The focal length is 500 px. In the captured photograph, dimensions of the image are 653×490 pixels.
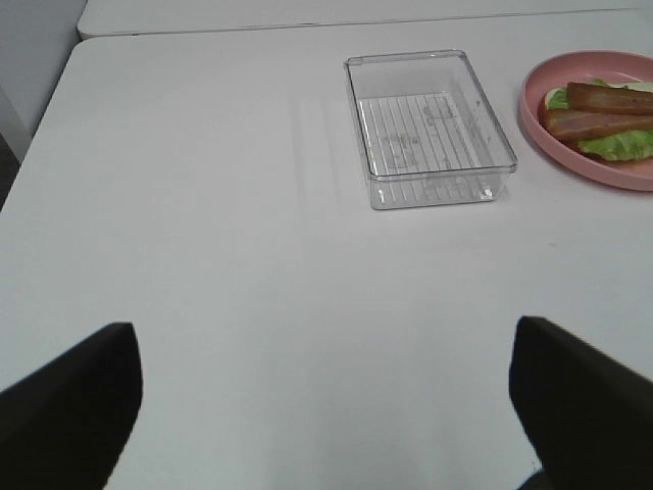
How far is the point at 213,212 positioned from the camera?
476 mm

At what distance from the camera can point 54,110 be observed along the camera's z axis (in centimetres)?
57.8

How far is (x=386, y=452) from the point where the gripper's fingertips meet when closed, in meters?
0.25

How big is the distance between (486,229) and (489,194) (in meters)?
0.04

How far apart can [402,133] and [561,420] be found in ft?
1.54

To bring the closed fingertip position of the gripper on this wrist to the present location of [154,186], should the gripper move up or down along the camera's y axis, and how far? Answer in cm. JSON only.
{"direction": "up", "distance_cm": 6.8}

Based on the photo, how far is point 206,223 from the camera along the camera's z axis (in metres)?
0.47

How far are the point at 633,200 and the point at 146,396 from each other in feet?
1.51

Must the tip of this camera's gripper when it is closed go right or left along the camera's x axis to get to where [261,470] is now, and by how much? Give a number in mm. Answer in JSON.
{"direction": "left", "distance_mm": 41}

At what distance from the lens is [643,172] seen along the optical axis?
499 millimetres

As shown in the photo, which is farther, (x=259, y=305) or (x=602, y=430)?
(x=259, y=305)

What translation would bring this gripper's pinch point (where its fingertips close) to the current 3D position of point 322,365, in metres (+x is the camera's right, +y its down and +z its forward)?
(-0.001, 0.075, 0.255)

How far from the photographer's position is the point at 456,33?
67.8 cm

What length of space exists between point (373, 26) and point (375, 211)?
33.7 cm

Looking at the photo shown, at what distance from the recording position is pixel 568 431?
9.8cm

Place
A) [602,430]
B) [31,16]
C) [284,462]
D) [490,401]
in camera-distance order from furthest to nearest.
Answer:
[31,16]
[490,401]
[284,462]
[602,430]

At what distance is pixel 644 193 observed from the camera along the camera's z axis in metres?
0.49

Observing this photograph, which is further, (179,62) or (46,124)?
(179,62)

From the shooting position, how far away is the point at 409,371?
14.69 inches

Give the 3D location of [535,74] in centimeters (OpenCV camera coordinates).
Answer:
(23.9, -16.8, 57.5)

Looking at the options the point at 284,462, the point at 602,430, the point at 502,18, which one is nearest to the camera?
the point at 602,430

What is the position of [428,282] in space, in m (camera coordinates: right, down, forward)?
(0.087, 0.050, 0.424)

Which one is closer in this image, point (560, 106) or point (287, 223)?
point (287, 223)

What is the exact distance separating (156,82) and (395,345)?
432 millimetres

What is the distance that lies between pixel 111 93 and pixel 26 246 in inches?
8.95

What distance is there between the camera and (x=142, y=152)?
20.93 inches

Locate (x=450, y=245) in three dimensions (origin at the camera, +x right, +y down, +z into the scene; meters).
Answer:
(0.112, 0.020, 0.450)
